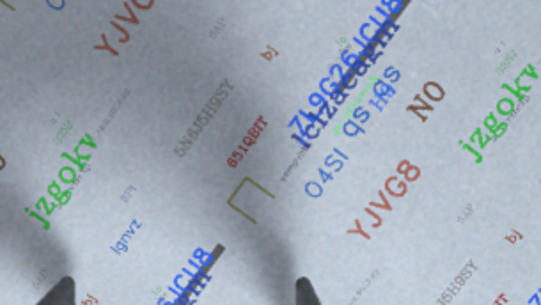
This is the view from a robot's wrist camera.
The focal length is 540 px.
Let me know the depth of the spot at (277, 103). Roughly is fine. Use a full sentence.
The depth at the spot at (277, 103) is 127 mm.

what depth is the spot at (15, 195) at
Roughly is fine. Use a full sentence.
The depth of the spot at (15, 195) is 124 mm.

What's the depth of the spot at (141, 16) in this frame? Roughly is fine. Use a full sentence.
The camera sees the spot at (141, 16) at a depth of 123 mm.

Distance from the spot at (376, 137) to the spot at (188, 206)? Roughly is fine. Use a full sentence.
The 3D distance between the spot at (188, 206) and the spot at (376, 137) comes to 48 mm.

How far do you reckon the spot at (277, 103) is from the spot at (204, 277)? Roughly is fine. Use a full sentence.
The segment joining the spot at (277, 103) and the spot at (204, 277) has a length of 46 mm.

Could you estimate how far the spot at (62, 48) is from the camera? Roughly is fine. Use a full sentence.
Seen from the camera, the spot at (62, 48) lies at a depth of 122 mm.

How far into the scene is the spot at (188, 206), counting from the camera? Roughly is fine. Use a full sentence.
In camera coordinates, the spot at (188, 206) has a depth of 128 mm.

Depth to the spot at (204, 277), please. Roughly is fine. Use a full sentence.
The camera is separated from the spot at (204, 277) by 130 mm.

